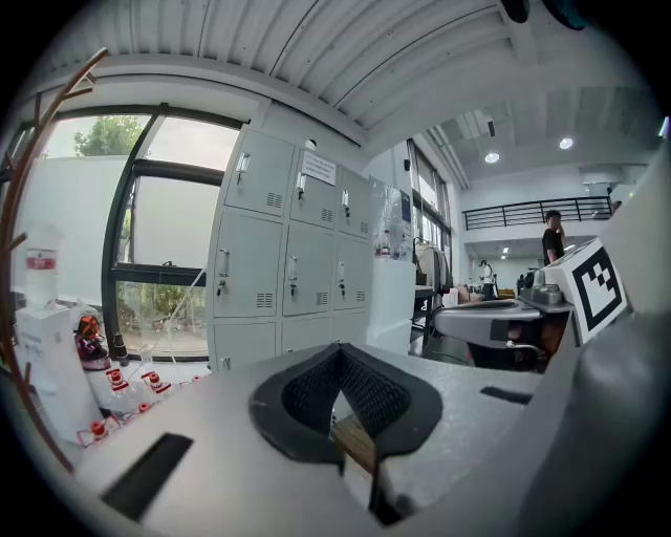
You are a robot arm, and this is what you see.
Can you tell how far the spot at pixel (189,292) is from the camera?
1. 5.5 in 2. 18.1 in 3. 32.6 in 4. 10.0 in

3.

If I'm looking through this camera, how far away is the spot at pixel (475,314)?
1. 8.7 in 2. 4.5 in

2.

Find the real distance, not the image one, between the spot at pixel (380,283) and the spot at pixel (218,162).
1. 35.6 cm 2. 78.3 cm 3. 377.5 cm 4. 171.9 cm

4.

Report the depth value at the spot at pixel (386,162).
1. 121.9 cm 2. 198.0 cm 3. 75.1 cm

2.

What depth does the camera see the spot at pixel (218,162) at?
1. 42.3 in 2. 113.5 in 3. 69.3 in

1.

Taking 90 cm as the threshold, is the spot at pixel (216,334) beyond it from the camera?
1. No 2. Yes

1.

